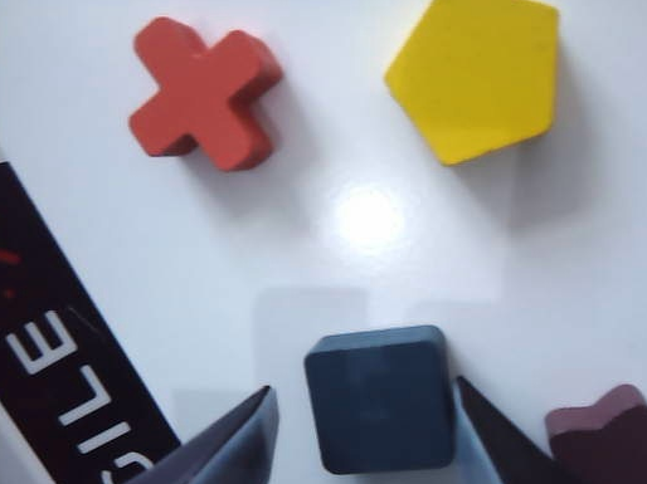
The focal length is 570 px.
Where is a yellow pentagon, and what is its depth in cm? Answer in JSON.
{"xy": [470, 77], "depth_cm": 11.9}
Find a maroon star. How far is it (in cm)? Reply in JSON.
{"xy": [612, 443], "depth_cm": 13.3}
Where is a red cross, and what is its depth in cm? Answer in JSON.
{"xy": [209, 84], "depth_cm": 12.6}
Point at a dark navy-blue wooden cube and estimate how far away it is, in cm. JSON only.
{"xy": [378, 382], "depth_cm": 13.1}
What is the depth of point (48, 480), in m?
0.228
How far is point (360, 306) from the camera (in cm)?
14.8
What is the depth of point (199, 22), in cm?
13.6
